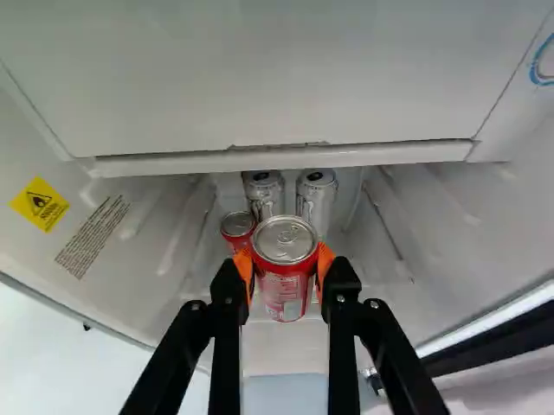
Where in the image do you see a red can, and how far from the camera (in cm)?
[285,299], 18.7 cm

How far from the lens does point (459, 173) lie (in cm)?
24.3

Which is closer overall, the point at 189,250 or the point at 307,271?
the point at 307,271

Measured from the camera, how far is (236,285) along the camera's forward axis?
13.5cm

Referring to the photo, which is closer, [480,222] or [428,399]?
[428,399]

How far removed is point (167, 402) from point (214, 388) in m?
0.023

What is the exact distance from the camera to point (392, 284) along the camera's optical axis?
1.178ft

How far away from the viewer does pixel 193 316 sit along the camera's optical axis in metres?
0.117

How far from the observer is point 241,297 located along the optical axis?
12.8cm

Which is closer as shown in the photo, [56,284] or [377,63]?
[377,63]

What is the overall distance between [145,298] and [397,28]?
343 mm

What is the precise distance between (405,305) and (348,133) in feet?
1.112

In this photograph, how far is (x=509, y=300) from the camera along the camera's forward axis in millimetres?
197

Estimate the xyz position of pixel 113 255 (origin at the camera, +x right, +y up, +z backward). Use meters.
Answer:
(-0.176, -0.041, -0.211)

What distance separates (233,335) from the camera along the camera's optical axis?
106 millimetres

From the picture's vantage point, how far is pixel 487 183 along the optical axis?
20.9 centimetres

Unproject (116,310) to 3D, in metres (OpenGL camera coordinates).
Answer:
(-0.172, -0.097, -0.208)
